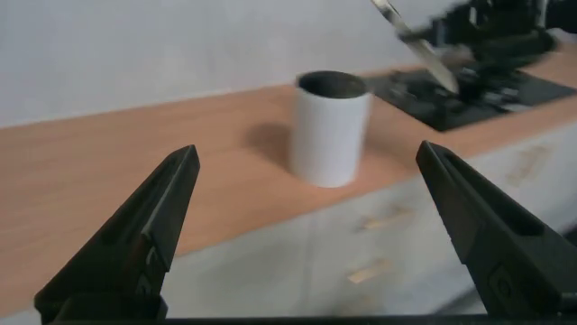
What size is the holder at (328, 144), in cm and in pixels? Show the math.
Physical size ≈ 23.5 cm
Edges: (325, 187), (335, 71)
Apparent size = √((335 - 325)² + (187 - 71)²) = 116 px
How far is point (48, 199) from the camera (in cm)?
55.2
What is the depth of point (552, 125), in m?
0.888
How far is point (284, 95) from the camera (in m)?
0.976
